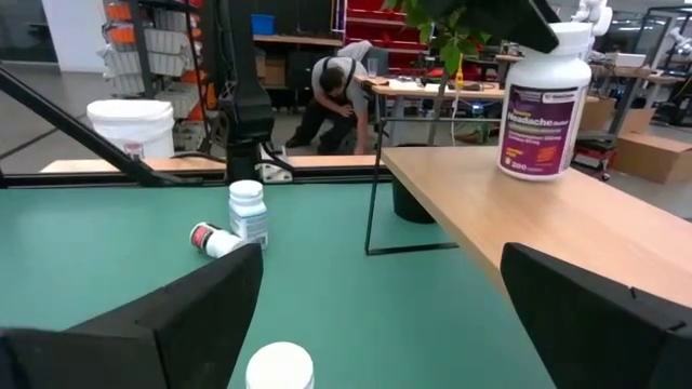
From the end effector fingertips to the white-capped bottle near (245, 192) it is 13.2 inches.
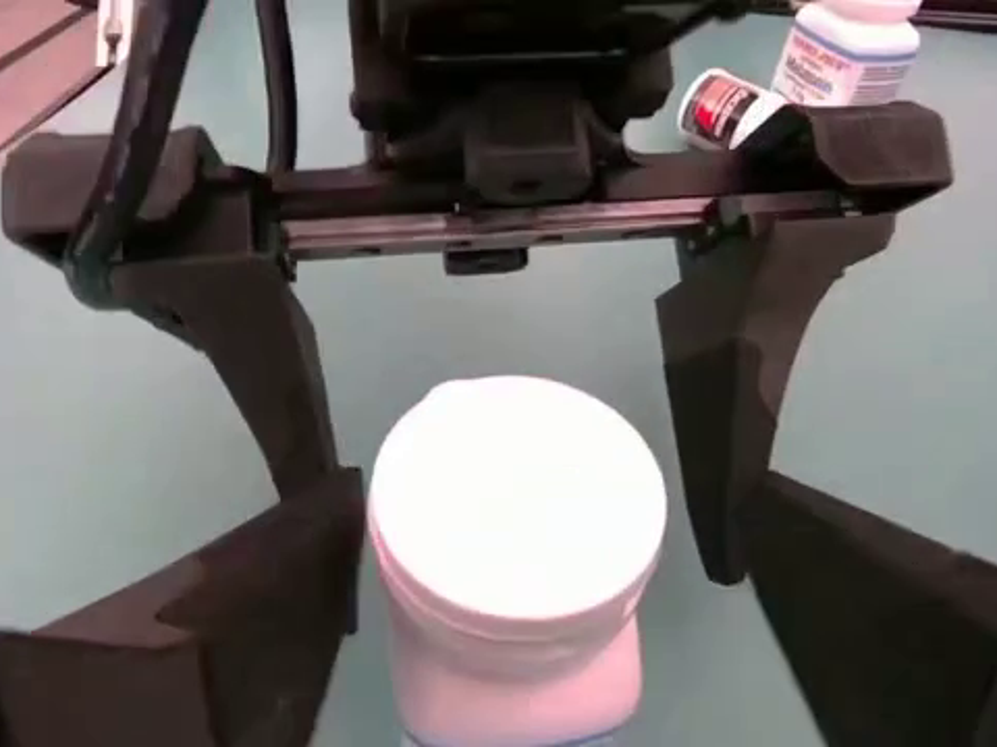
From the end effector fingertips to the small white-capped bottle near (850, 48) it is 10.8 inches.
